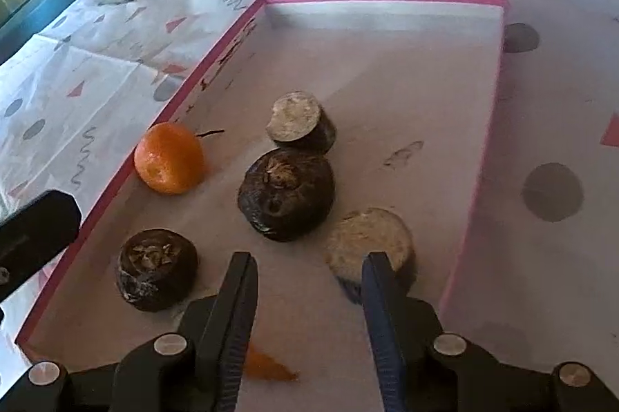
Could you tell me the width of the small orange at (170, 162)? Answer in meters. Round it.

0.04 meters

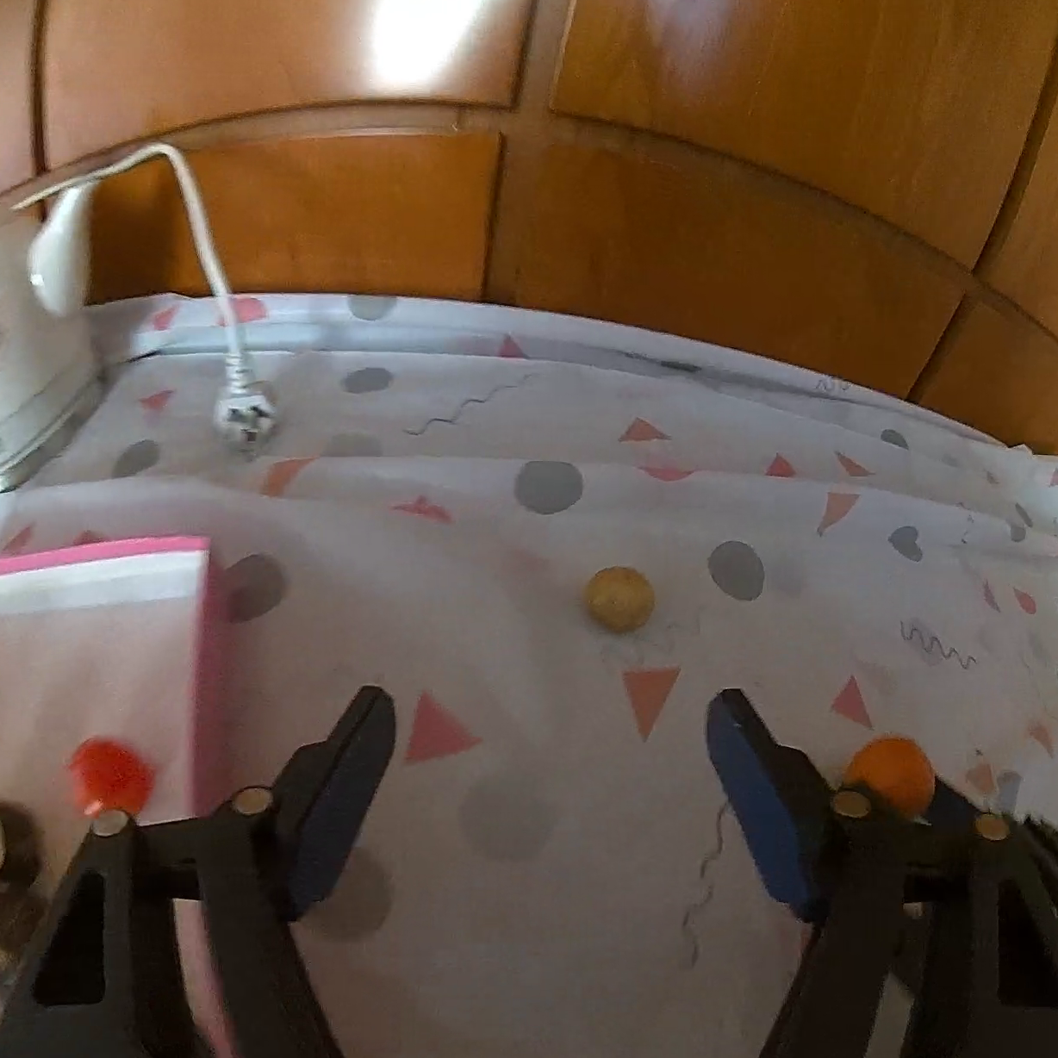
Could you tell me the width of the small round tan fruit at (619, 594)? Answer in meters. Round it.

0.03 meters

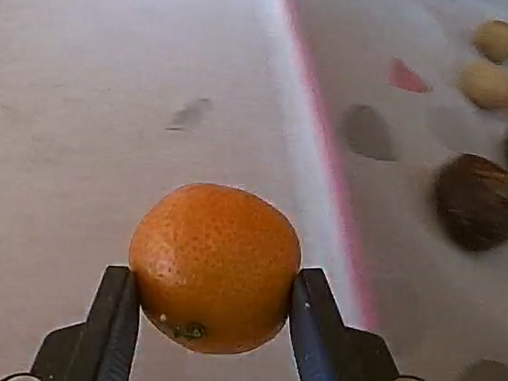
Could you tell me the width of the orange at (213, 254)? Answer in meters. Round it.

0.04 meters

